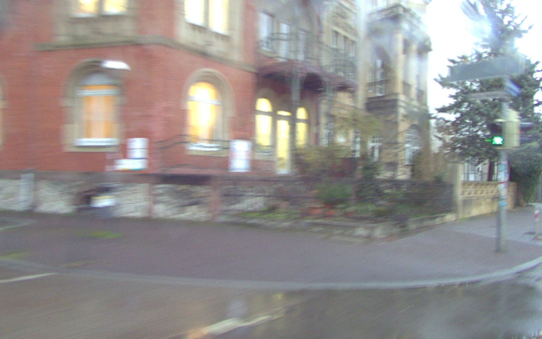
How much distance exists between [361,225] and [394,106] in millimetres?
12872

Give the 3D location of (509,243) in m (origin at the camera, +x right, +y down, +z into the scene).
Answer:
(5.60, 1.70, 9.94)

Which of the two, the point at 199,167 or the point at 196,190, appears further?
the point at 199,167

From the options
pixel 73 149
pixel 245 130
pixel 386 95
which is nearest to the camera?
pixel 73 149

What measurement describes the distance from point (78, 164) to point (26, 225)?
3172 millimetres

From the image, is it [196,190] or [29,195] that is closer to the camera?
[196,190]

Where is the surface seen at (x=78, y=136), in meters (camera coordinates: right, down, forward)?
(-6.21, -1.03, 12.17)

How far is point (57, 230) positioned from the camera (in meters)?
8.48

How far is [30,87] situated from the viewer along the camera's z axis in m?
12.4

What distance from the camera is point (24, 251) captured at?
6727 mm

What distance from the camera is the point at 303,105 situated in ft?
58.8

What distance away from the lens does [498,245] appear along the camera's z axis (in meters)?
9.59

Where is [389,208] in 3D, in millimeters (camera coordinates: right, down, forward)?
(3432, 1109, 11956)

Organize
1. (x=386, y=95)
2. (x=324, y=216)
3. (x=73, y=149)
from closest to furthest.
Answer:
1. (x=324, y=216)
2. (x=73, y=149)
3. (x=386, y=95)

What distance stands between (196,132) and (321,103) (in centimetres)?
760

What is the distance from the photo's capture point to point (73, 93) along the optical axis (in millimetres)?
12053

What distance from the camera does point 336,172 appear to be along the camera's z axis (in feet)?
51.8

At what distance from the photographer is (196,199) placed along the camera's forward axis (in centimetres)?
1099

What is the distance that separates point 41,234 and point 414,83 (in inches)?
1006

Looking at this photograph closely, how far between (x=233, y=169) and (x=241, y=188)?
2.12 feet

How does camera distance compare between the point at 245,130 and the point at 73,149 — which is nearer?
the point at 73,149

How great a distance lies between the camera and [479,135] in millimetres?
21607

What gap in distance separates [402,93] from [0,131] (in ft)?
59.6
